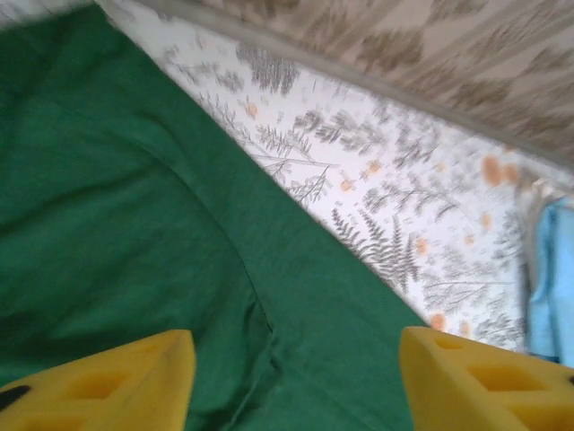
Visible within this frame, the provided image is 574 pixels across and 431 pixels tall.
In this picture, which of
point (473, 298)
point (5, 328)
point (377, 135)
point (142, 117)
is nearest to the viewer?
point (5, 328)

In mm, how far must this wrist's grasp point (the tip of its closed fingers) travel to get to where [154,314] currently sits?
167

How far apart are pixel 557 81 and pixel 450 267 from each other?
0.23 meters

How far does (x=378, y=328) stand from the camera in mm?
318

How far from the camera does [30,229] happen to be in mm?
205

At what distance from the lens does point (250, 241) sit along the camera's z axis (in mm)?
269

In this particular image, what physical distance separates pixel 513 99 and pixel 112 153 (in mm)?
438

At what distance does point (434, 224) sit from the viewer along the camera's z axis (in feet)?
1.22

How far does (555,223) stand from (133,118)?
17.96 inches

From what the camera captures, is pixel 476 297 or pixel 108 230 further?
pixel 476 297

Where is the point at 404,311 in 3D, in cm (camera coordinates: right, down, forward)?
(10.9, 9.1, 33.4)

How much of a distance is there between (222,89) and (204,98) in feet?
0.06

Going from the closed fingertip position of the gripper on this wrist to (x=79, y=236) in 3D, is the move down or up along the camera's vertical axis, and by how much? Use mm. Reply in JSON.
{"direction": "up", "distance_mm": 22}

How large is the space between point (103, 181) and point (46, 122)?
0.05 m

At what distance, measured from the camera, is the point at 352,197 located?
1.065 feet

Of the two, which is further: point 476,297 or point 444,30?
point 476,297

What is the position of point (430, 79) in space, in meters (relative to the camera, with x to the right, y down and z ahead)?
(0.155, -0.151, 0.383)

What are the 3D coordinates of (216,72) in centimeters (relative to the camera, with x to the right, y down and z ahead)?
(-5.9, -11.4, 27.7)

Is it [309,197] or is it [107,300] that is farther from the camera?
[309,197]

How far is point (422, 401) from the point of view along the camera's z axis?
0.08 m

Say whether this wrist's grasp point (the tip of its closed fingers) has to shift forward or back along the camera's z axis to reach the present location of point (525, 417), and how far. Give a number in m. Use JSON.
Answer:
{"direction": "back", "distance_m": 0.037}

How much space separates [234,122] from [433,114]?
24.2 cm

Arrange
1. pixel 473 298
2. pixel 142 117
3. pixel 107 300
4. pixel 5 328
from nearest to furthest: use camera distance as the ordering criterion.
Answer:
pixel 5 328 → pixel 107 300 → pixel 142 117 → pixel 473 298

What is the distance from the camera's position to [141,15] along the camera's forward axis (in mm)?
255

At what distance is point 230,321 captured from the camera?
0.834ft

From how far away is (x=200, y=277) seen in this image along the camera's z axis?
248 mm

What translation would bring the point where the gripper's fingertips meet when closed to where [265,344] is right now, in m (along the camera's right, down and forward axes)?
(-0.020, 0.063, 0.171)
